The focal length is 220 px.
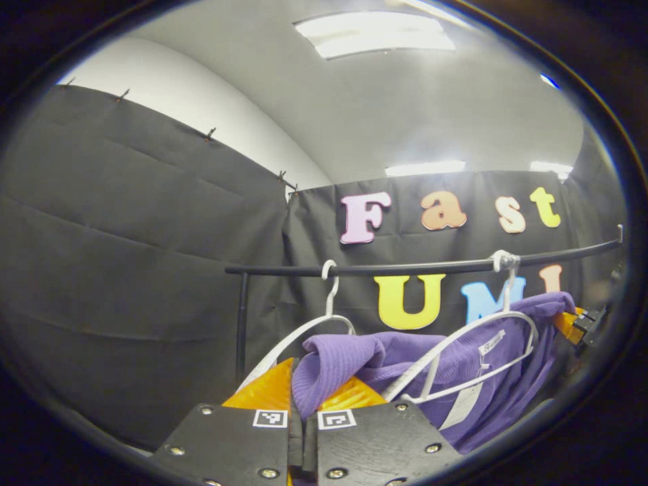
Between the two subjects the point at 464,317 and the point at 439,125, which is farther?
the point at 439,125

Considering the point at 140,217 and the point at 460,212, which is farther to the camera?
the point at 460,212

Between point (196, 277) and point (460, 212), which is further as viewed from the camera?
point (460, 212)

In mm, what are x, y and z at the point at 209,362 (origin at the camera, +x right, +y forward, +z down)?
(-475, 697, 593)

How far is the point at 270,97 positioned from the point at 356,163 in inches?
61.15

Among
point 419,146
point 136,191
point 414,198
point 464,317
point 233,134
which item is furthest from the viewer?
point 419,146

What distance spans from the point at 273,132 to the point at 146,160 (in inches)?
57.30

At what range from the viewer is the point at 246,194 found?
1.119m

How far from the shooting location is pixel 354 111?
1.952 meters

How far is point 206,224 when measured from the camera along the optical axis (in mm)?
871

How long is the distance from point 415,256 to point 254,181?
1.004m

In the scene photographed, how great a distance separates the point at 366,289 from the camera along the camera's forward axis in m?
0.962

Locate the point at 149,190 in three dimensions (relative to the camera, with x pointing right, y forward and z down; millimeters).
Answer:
(-703, 643, -252)

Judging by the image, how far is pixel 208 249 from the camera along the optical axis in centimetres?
85.5

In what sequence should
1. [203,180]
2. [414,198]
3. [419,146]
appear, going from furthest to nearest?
1. [419,146]
2. [414,198]
3. [203,180]

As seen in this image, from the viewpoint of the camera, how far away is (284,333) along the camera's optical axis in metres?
0.971

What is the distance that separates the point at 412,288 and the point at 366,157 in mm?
2399

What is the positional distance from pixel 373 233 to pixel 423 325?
0.560 meters

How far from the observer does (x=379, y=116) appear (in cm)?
199.5

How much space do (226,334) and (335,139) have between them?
256.3cm

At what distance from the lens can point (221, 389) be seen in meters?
0.677

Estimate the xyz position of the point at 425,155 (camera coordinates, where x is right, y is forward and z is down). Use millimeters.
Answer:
(1413, 2475, -1328)

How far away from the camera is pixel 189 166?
830mm
